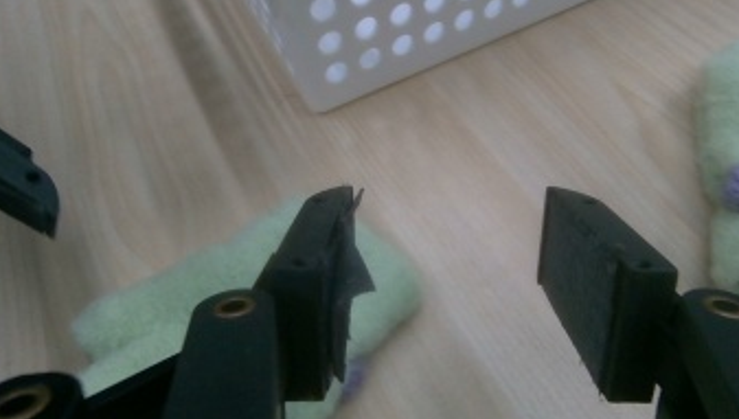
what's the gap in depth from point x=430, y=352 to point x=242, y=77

2.8 in

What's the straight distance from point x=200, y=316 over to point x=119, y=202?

6.0 in

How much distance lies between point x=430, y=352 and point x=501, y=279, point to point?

1.4 in

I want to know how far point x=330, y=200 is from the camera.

3.7 in

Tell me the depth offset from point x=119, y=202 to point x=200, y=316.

-5.1 in

